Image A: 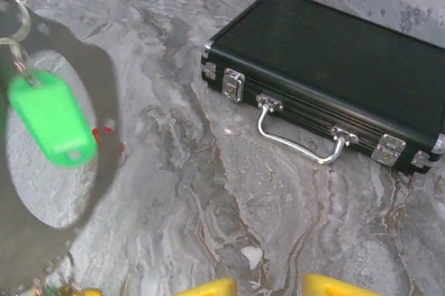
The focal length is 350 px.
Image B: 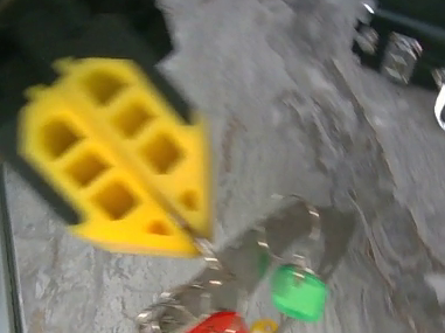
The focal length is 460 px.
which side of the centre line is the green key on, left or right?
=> right
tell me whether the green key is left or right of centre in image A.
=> left
